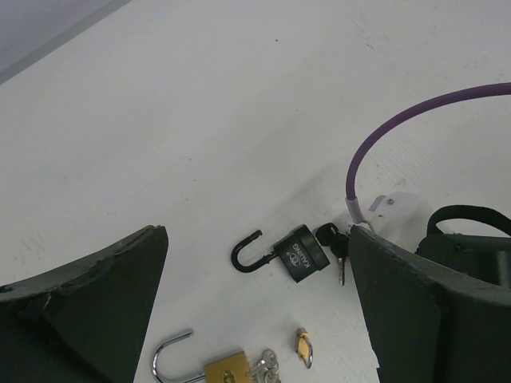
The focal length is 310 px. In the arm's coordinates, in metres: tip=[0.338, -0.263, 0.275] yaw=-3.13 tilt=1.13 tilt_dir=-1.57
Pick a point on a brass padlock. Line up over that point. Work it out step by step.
Brass padlock: pixel (231, 369)
Spot straight below the gripper: (254, 258)
Offset right in the image ≈ -0.024 m
Offset up in the image ≈ -0.125 m
Image right, in the arm's axes = (cos(yaw), sin(yaw)) = (cos(-3.13), sin(-3.13)) = (-1.000, -0.012)
Image up, in the arm's axes = (-sin(yaw), cos(yaw)) = (0.012, -1.000)
Move = offset right × image right + offset up × image up = -0.024 × (-1.000, -0.012) + (-0.125) × (0.012, -1.000) = (0.022, 0.125) m
Goal = tip + move = (0.338, -0.263) + (0.022, 0.125) = (0.360, -0.138) m
Distance to move = √(0.022² + 0.125²) = 0.127 m
Lined up before the move (within 0.02 m)? 0.127 ≥ 0.02, so no
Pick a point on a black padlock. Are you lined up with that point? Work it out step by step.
Black padlock: pixel (299, 250)
Spot straight below the gripper: (254, 258)
Offset right in the image ≈ 0.052 m
Offset up in the image ≈ 0.008 m
Image right, in the arm's axes = (cos(yaw), sin(yaw)) = (cos(-3.13), sin(-3.13)) = (-1.000, -0.012)
Image up, in the arm's axes = (-sin(yaw), cos(yaw)) = (0.012, -1.000)
Move = offset right × image right + offset up × image up = 0.052 × (-1.000, -0.012) + 0.008 × (0.012, -1.000) = (-0.052, -0.009) m
Goal = tip + move = (0.338, -0.263) + (-0.052, -0.009) = (0.286, -0.272) m
Distance to move = √((-0.052)² + (-0.009)²) = 0.053 m
Lined up (within 0.02 m)? 0.053 ≥ 0.02, so no
